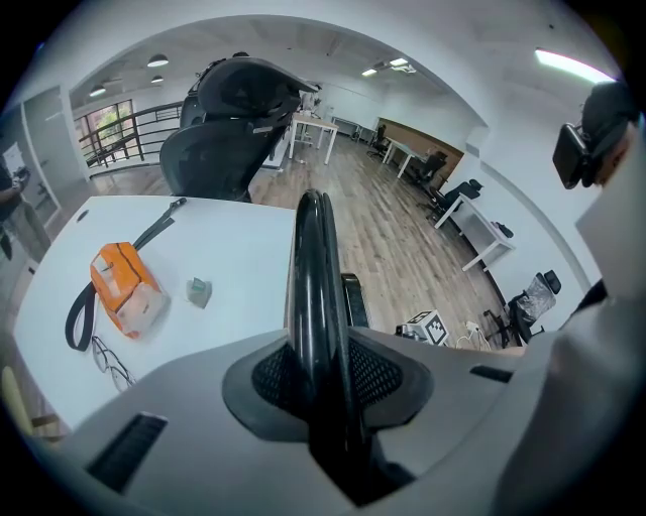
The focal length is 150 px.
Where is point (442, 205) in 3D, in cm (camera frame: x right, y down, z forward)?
(220.3, -93.1, 236.3)

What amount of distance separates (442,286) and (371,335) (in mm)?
2020

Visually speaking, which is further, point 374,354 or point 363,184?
point 363,184

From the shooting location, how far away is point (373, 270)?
1.406 meters

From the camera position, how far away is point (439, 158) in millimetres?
2690

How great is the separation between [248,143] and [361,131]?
277.60 inches

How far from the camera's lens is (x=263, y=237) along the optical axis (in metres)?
0.318

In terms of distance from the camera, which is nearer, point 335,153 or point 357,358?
point 357,358

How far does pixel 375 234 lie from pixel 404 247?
40.9 centimetres

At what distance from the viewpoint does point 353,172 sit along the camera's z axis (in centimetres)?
291.2

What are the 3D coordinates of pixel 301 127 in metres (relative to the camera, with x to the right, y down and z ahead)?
(-0.672, -3.678, 3.618)

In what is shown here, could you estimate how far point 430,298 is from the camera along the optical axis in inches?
53.91

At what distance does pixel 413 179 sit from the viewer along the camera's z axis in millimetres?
3752

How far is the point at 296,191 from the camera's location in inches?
74.09

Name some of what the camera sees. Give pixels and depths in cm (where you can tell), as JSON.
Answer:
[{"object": "orange pouch", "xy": [122, 287]}, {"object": "backrest", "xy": [214, 157], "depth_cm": 33.0}]

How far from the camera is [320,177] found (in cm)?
233.1

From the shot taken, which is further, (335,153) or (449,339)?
(335,153)

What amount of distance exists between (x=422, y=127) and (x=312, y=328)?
18.515ft
